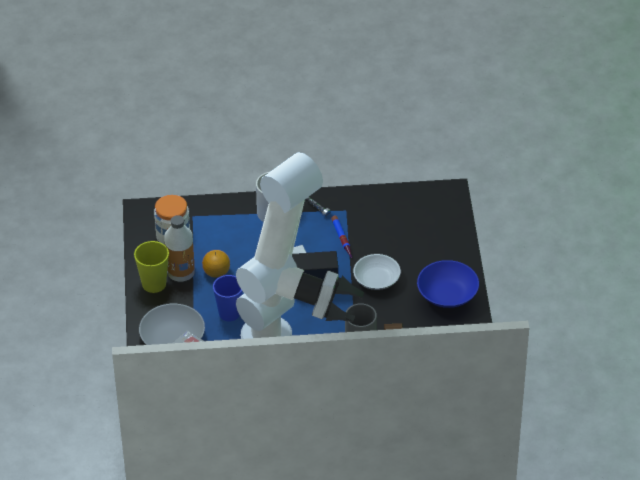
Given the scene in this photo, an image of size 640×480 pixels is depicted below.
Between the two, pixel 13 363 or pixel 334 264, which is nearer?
pixel 334 264

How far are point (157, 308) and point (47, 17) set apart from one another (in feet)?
6.342

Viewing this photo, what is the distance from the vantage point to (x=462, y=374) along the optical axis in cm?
482.7

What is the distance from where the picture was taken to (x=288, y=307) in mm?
5134

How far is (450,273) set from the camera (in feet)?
17.582

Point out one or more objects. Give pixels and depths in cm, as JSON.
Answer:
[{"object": "marker", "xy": [341, 234], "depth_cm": 544.5}, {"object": "cup", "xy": [227, 296], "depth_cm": 520.6}]

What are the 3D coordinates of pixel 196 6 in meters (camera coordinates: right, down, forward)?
(-0.373, -0.705, 6.988)

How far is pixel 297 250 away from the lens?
17.613 feet

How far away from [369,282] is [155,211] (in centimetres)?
52.7

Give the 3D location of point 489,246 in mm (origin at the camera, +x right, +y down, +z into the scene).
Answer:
(460, 18, 6285)

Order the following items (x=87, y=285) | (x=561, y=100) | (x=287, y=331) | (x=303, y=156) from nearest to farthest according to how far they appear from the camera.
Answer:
(x=303, y=156), (x=287, y=331), (x=87, y=285), (x=561, y=100)

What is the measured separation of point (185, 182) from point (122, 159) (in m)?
0.204

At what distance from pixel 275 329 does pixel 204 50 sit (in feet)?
6.124

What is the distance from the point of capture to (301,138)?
21.603 ft

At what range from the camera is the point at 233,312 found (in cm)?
525.4

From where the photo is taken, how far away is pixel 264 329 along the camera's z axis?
514.9 cm

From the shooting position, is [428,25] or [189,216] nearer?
[189,216]

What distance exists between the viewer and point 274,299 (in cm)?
507.0
